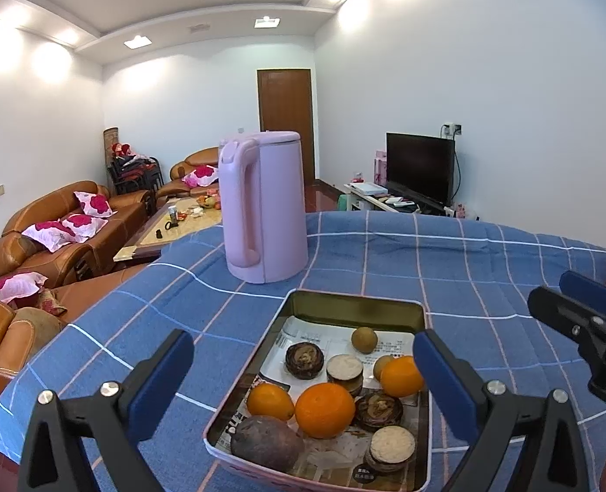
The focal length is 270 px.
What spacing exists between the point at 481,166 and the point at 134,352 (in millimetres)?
1797

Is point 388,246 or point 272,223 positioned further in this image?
point 388,246

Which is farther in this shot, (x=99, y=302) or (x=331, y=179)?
(x=331, y=179)

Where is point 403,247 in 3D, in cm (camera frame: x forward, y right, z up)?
(43.7, 17.4, -0.1)

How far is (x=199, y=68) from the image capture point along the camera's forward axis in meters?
3.287

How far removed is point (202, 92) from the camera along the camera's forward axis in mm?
3455

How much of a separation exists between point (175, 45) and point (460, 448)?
16.199 ft

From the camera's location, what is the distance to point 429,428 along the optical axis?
13.7 centimetres

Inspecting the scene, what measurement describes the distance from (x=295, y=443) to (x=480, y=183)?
1730mm

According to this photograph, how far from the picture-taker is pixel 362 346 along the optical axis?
252 millimetres

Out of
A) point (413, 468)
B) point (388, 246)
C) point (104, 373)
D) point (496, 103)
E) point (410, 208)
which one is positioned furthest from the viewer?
point (410, 208)

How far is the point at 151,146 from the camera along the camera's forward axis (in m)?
3.511

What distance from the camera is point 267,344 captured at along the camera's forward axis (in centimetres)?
24.2

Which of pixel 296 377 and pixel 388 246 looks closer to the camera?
pixel 296 377

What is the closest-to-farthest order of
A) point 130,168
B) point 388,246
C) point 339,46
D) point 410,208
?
point 388,246, point 410,208, point 339,46, point 130,168

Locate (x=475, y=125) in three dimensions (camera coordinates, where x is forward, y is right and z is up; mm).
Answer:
(1283, 1075, 764)

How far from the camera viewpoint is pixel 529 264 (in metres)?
0.360

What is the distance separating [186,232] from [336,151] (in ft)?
8.753

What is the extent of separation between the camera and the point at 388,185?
2158 millimetres

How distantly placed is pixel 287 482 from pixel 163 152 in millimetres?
4434

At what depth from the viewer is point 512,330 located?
0.252 metres

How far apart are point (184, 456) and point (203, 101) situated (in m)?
4.401

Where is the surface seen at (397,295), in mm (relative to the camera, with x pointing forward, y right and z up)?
(350, 131, -68)
